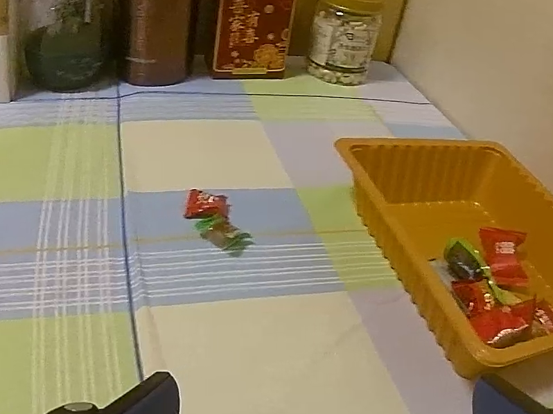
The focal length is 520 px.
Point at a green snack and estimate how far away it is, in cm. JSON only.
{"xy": [224, 235], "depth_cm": 43.1}
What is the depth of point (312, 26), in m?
0.724
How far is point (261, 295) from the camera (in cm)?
40.5
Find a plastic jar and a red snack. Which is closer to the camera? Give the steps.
Plastic jar: pixel (346, 34), depth ≈ 69.4 cm
Red snack: pixel (206, 204), depth ≈ 45.4 cm
Comparison: 45.4 < 69.4
Closer: red snack
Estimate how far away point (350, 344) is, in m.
0.386
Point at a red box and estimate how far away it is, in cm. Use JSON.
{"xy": [256, 22], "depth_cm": 64.1}
